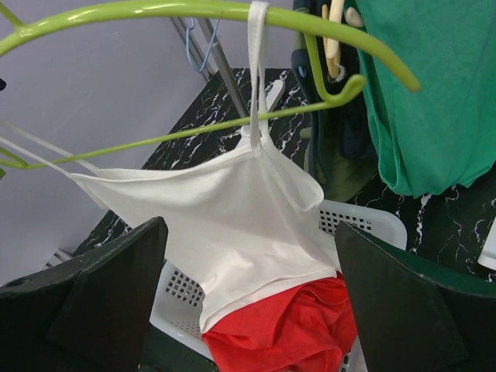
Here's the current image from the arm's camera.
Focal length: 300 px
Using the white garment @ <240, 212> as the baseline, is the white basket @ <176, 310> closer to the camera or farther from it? Farther
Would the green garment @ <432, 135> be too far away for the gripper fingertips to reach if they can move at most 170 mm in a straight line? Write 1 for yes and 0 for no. 1
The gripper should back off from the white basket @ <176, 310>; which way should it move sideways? Right
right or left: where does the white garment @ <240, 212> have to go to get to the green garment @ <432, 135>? Right
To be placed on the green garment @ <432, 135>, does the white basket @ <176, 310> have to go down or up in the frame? Up
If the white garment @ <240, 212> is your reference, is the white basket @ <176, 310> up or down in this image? Down
